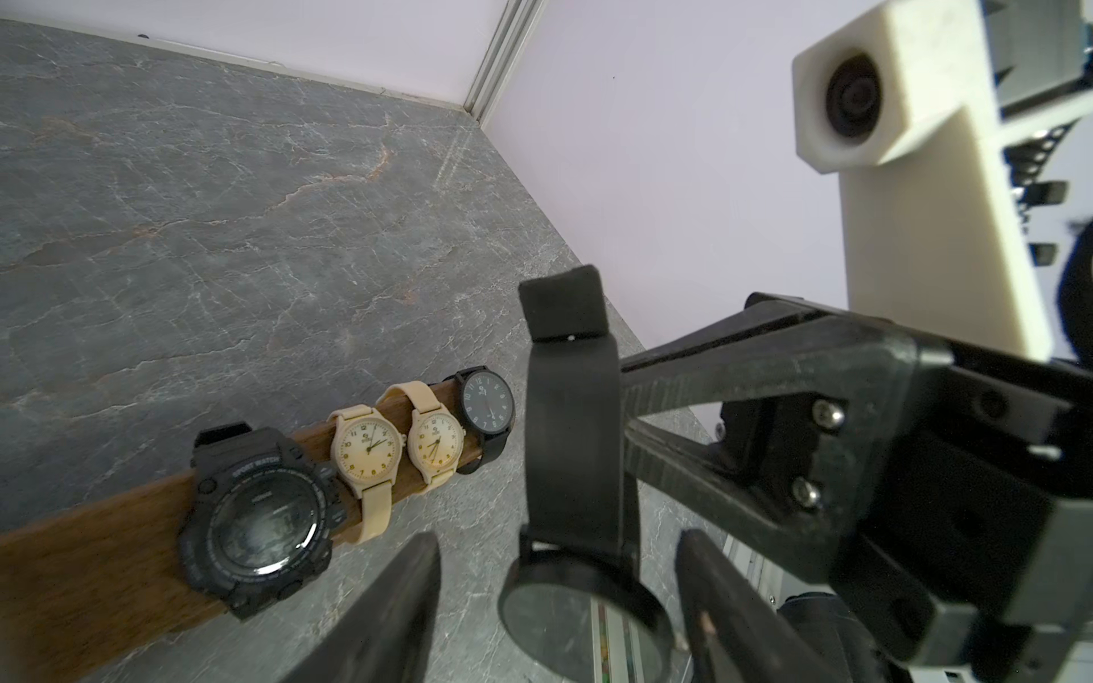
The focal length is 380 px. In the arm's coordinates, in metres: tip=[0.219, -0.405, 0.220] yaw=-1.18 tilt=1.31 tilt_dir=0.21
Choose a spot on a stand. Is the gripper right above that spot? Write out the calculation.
Stand: at (107, 544)
Where the gripper would land: (551, 553)
Error right in the image ≈ -0.104 m
Error up in the image ≈ 0.015 m
Image right, in the arm's axes = (cos(yaw), sin(yaw)) = (cos(-1.18), sin(-1.18)) = (0.381, -0.925)
Image up, in the arm's axes = (-sin(yaw), cos(yaw)) = (0.925, 0.381)
Move = error right × image right + error up × image up = -0.104 × (0.381, -0.925) + 0.015 × (0.925, 0.381) = (-0.026, 0.102) m
Target = tip + move = (0.219, -0.405) + (-0.026, 0.102) = (0.193, -0.303) m
Distance to move = √((-0.026)² + 0.102²) = 0.105 m
Lined up (within 0.02 m)? 0.105 ≥ 0.02, so no
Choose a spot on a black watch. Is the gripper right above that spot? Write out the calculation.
Black watch: at (582, 609)
Where the gripper would land: (551, 553)
Error right in the image ≈ 0.000 m
Error up in the image ≈ -0.013 m
Image right, in the arm's axes = (cos(yaw), sin(yaw)) = (cos(-1.18), sin(-1.18)) = (0.381, -0.925)
Image up, in the arm's axes = (-sin(yaw), cos(yaw)) = (0.925, 0.381)
Move = error right × image right + error up × image up = 0.000 × (0.381, -0.925) + (-0.013) × (0.925, 0.381) = (-0.012, -0.005) m
Target = tip + move = (0.219, -0.405) + (-0.012, -0.005) = (0.207, -0.410) m
Distance to move = √((-0.012)² + (-0.005)²) = 0.013 m
Lined up (within 0.02 m)? 0.013 < 0.02, so yes
